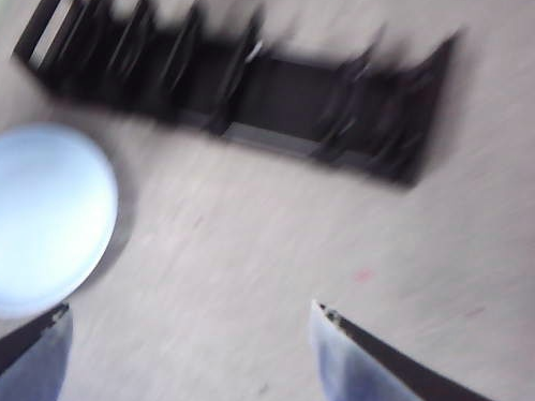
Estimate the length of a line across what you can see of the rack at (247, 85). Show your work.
True size ≈ 40.2 cm
Edges: (36, 10), (436, 111)
Size in pixels = √((436 - 36)² + (111 - 10)²) = 413 px
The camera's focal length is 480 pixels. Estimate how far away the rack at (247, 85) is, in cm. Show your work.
Depth = focal length · true size / size in pixels = 480 · 40.2 / 413 = 46.7 cm
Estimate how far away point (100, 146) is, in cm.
52.4
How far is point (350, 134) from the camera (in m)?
0.459
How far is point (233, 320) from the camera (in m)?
0.437
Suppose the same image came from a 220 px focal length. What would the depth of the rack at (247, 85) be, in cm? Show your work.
Depth = focal length · true size / size in pixels = 220 · 40.2 / 413 = 21.4 cm
